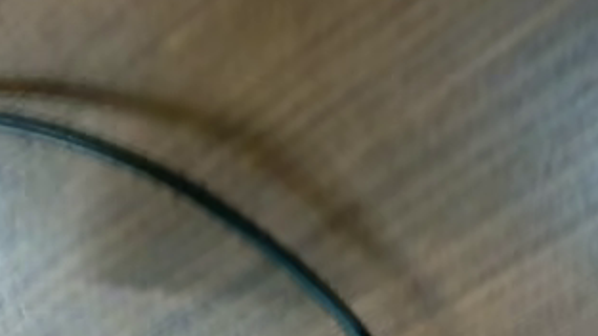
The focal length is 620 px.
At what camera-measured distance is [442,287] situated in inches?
4.94

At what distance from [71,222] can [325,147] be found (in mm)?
49

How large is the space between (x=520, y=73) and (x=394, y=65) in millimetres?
23

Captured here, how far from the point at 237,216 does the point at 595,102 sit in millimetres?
69

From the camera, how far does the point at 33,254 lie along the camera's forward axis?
115mm

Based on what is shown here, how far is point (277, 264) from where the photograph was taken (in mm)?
120

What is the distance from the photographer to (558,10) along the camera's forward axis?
0.110 meters

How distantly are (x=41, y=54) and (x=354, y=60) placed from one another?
2.13 inches

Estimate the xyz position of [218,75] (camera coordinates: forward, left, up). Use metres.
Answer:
(0.108, 0.014, 0.016)

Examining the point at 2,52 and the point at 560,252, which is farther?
the point at 560,252

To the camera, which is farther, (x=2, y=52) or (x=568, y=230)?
(x=568, y=230)

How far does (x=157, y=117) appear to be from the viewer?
0.109 meters

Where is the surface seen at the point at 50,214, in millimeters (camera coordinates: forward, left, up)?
(113, 46, -9)

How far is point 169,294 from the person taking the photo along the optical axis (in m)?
0.120

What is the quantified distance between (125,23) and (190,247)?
0.043 m

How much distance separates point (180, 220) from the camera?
0.380 ft

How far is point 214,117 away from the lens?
11.0cm

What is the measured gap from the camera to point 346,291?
12.4 centimetres

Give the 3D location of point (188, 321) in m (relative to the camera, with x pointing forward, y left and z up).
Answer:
(0.123, 0.022, -0.031)
